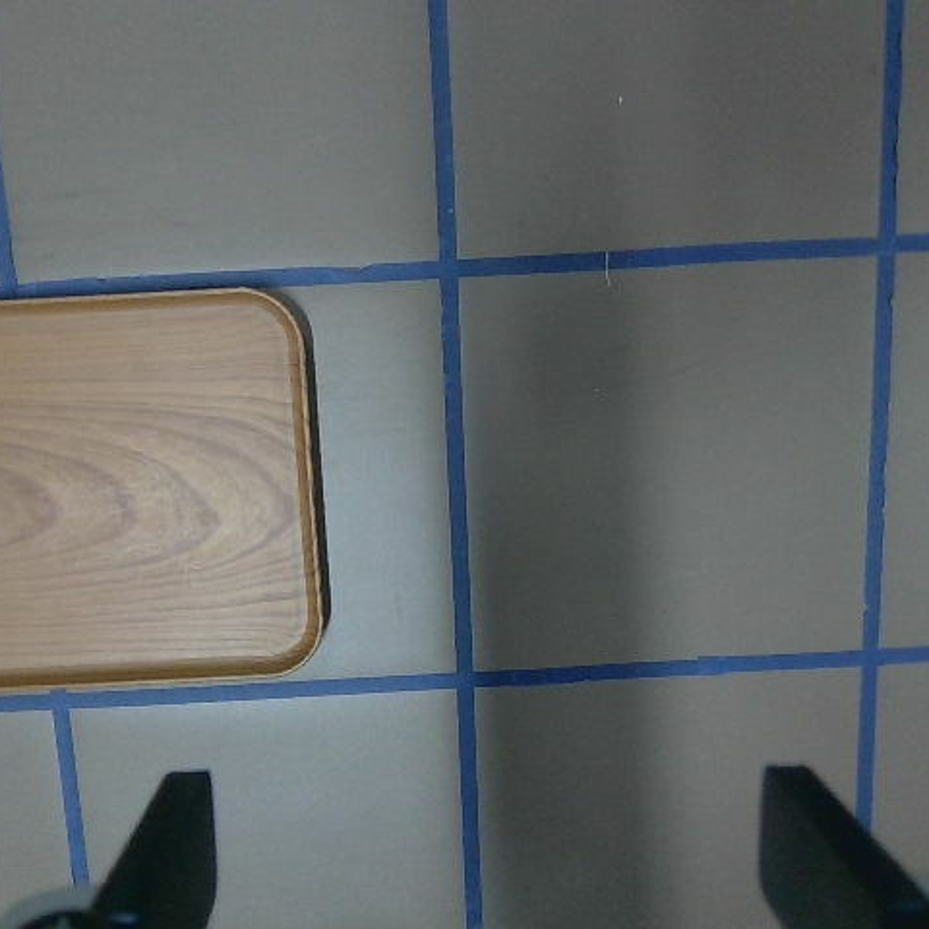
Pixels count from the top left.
Input: What's the hand-relative offset to the tray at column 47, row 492? Use a full sentence.
Output: The fingertips need to go 22.2 centimeters to the left, 0.6 centimeters up and 35.6 centimeters forward.
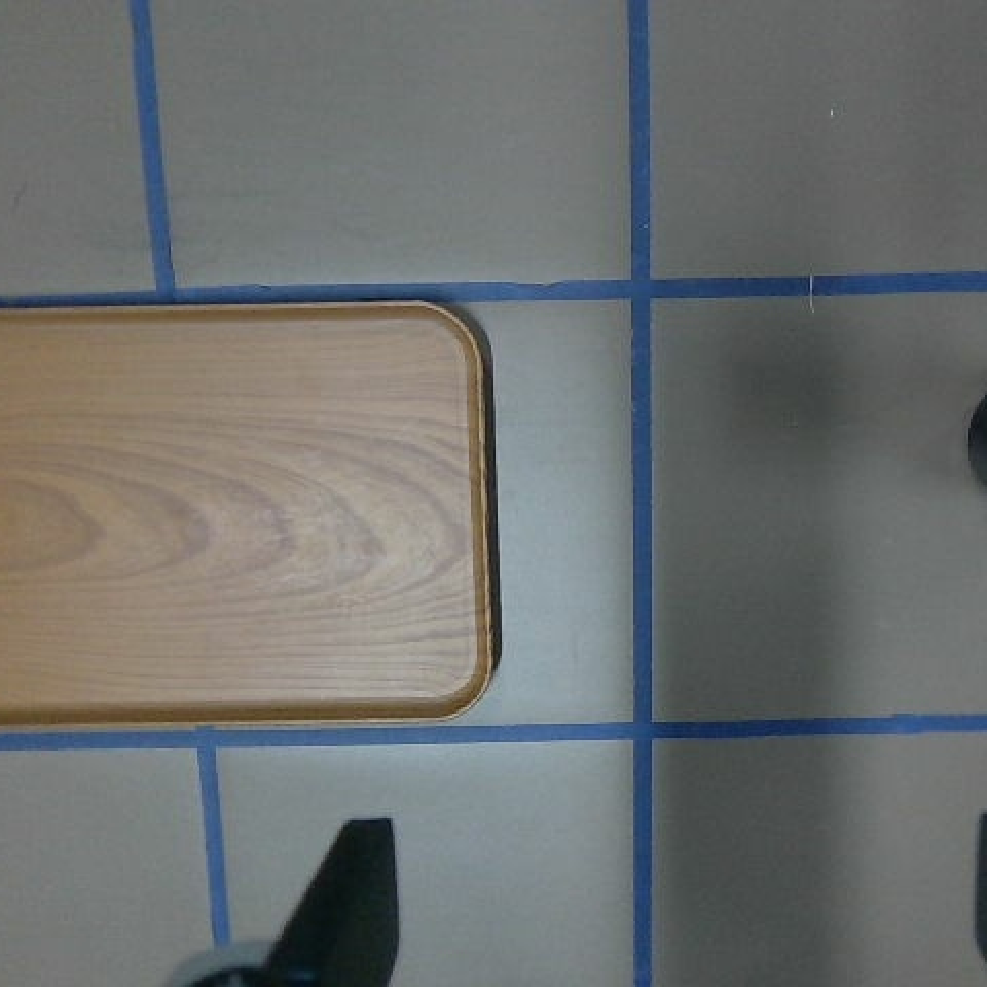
Input: What's the hand-relative offset to the tray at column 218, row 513? Use a full sentence.
Output: The fingertips need to go 21.8 centimeters to the left, 1.2 centimeters up and 34.8 centimeters forward.
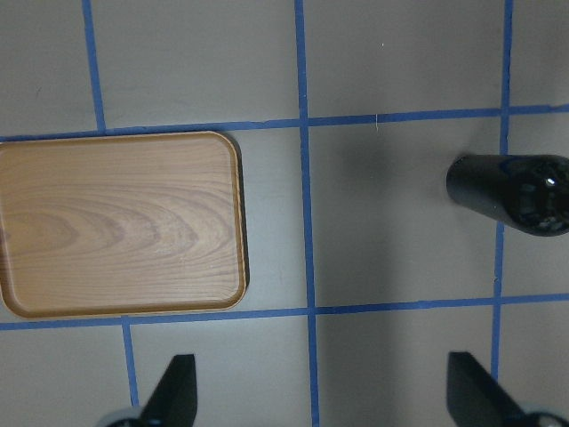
Input: What's the hand-relative offset to the tray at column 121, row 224? Use a full sentence.
Output: The fingertips need to go 21.9 centimeters to the left, 0.8 centimeters up and 35.6 centimeters forward.
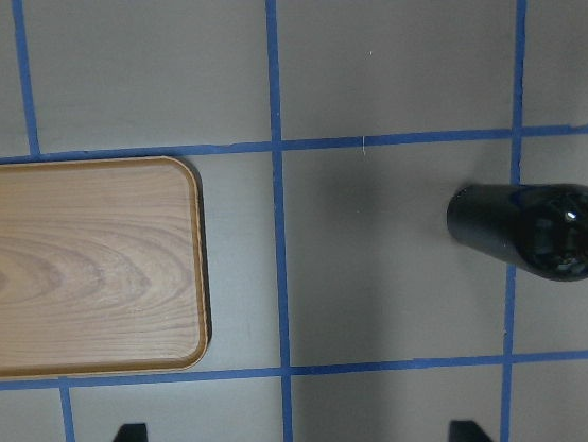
Input: What's the hand-relative offset to the tray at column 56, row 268? Use a full sentence.
Output: The fingertips need to go 22.2 centimeters to the left, 0.8 centimeters up and 35.6 centimeters forward.
